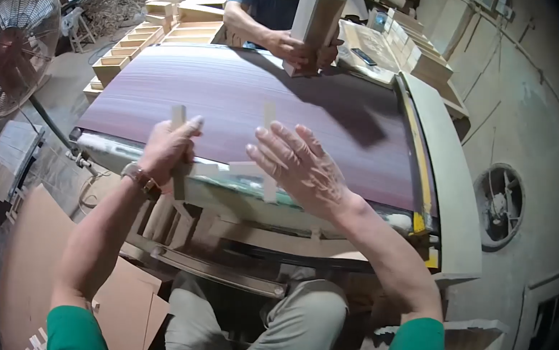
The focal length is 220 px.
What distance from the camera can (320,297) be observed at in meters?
0.316

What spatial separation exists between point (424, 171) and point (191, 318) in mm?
721

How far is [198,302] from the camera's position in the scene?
54.1 centimetres

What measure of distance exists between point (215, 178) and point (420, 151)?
51.9 cm

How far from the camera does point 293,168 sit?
0.287 meters

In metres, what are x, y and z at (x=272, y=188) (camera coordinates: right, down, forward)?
(-0.011, 0.020, 0.333)

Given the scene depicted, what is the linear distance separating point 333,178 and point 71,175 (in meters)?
1.654

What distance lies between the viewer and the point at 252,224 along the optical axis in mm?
583

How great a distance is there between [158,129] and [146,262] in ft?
3.088

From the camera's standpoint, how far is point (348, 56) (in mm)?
1035

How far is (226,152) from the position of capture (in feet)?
1.611

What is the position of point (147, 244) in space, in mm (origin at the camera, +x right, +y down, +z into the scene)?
(-481, 264, 683)

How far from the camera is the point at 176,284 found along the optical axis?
1.977 feet

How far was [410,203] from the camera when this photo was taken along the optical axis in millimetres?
472

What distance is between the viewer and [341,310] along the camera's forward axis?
31.3 cm

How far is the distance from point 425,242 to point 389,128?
12.96 inches

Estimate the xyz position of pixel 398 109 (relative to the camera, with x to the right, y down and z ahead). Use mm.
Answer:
(401, -210, 637)

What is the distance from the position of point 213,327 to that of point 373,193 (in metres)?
0.539
